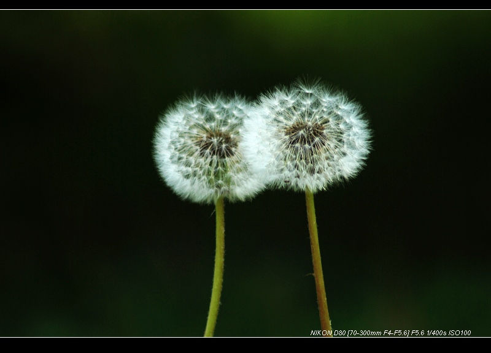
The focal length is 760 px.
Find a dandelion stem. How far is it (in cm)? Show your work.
Position in the image: (317, 263)
Endpoints: (307, 188), (328, 335)
Span in the image = √((328 - 307)² + (335 - 188)²) = 148 px
Actual span ≈ 4.7 cm
Distance from the camera = focal length × actual span / span in the image = 760 × 4.7 / 148 = 24.1 cm
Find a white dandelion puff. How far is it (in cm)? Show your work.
Position in the image: (307, 137)
Endpoints: (243, 135), (369, 140)
Span in the image = √((369 - 243)² + (140 - 135)²) = 126 px
Actual span ≈ 4.6 cm
Distance from the camera = focal length × actual span / span in the image = 760 × 4.6 / 126 = 27.7 cm
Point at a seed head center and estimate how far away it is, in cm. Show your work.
Position in the image: (305, 135)
Endpoints: (285, 133), (325, 136)
Span in the image = √((325 - 285)² + (136 - 133)²) = 40 px
Actual span ≈ 1.4 cm
Distance from the camera = focal length × actual span / span in the image = 760 × 1.4 / 40 = 26.6 cm
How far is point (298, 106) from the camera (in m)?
0.281
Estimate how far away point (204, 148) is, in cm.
28.8
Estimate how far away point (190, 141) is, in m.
0.295
